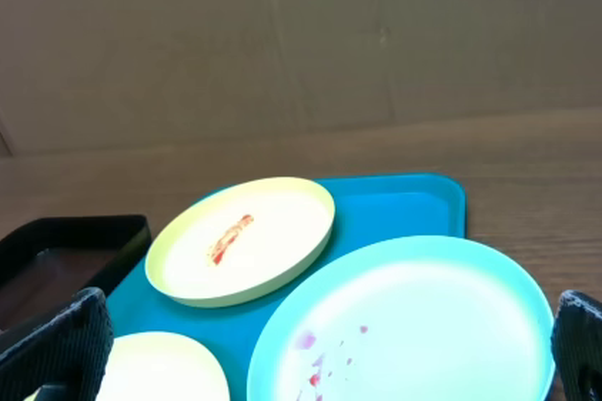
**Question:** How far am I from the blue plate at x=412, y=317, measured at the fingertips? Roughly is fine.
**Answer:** approx 9 in

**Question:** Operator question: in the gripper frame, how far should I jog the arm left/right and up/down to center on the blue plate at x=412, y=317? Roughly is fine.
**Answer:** 2 in right and 7 in down

